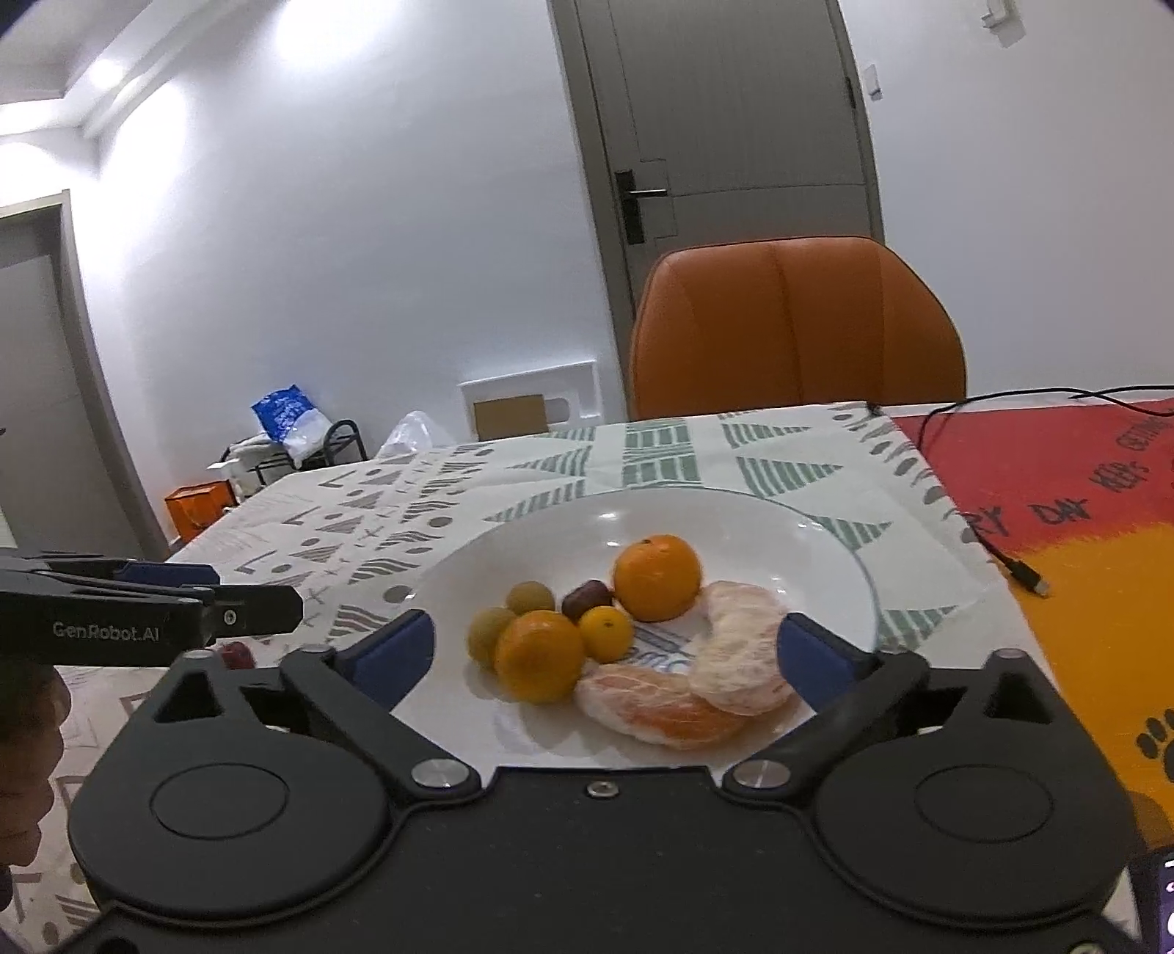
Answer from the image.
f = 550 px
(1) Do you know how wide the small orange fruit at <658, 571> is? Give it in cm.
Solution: 4.1 centimetres
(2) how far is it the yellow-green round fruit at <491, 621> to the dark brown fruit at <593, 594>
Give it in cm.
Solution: 4.8 centimetres
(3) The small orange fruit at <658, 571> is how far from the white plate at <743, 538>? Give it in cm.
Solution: 5.1 centimetres
